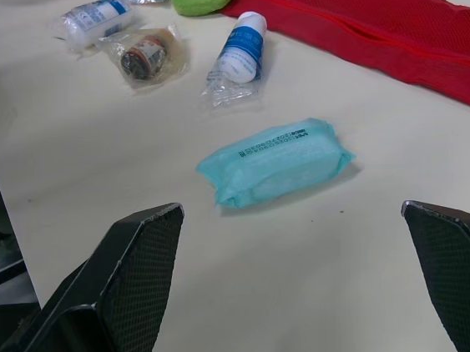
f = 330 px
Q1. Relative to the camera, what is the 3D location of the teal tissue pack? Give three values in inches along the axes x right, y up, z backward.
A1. (0.6, 0.9, -7.9)

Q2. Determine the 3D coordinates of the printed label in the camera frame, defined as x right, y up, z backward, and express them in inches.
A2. (-6.6, 7.0, -12.5)

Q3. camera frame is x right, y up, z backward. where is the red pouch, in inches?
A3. (7.4, 5.3, -11.9)

